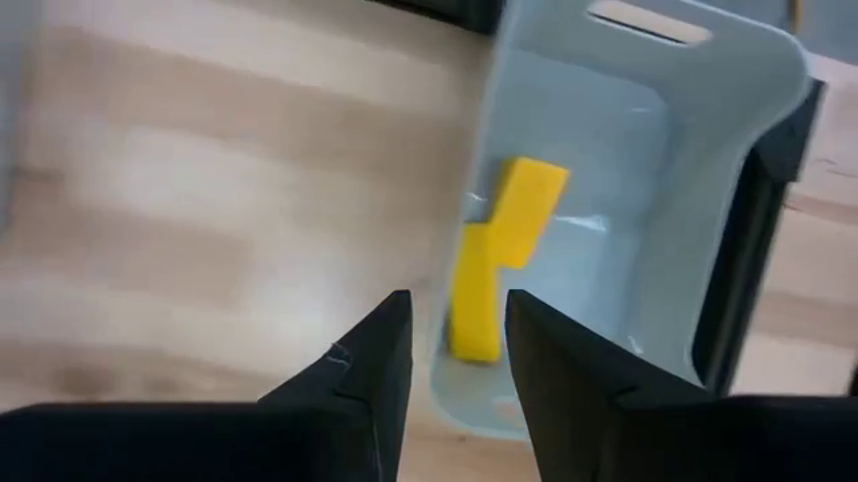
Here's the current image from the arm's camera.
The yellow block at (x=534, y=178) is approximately 3.1 centimeters in width.
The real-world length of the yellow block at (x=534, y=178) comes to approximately 5.9 centimeters.
